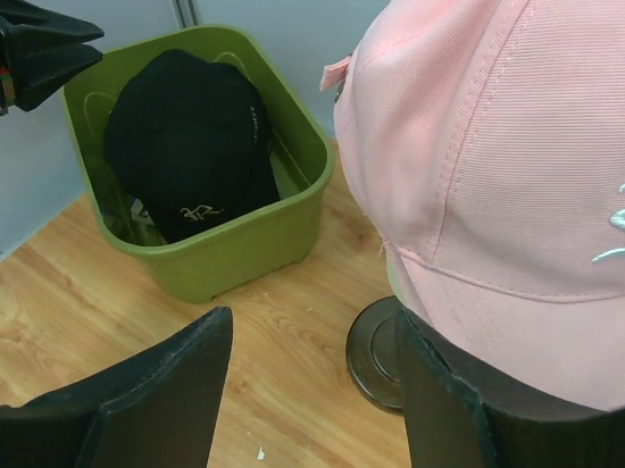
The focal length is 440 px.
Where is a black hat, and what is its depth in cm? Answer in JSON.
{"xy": [189, 134], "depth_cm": 47.4}
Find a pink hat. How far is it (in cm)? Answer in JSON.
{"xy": [517, 127], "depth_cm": 16.1}
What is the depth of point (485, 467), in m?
0.07
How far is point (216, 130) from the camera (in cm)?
48.8
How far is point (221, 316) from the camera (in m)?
0.14
